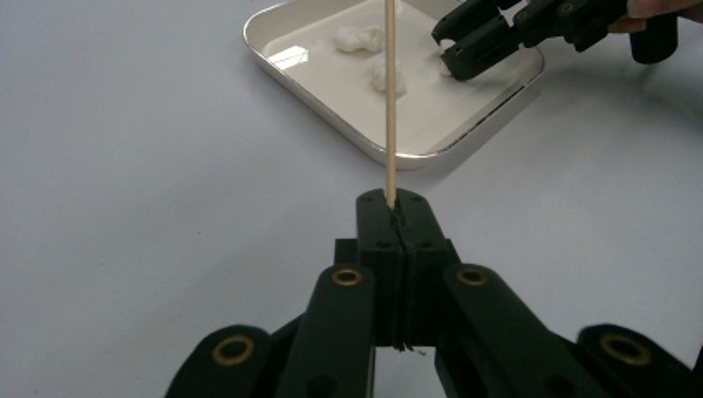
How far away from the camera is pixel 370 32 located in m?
0.229

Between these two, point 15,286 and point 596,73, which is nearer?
point 15,286

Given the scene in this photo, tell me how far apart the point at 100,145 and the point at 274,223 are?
3.97 inches

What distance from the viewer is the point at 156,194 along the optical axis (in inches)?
6.60

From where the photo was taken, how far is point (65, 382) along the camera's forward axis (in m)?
0.123

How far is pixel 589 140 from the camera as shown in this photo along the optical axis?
8.49 inches

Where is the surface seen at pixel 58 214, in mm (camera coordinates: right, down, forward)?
(-129, 7, 157)

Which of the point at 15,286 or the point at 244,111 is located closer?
the point at 15,286

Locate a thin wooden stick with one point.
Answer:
(390,100)

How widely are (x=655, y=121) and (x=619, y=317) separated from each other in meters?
0.150

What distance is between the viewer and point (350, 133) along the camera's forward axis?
0.594ft

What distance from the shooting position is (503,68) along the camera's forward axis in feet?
0.801

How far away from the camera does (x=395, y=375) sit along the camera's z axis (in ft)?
0.439

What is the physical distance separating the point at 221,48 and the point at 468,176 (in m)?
0.174

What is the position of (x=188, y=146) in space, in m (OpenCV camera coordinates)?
(-0.084, -0.027, 0.185)

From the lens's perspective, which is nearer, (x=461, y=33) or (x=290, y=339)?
(x=290, y=339)

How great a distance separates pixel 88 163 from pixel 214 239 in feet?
0.256

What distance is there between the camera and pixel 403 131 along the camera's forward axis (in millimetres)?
203
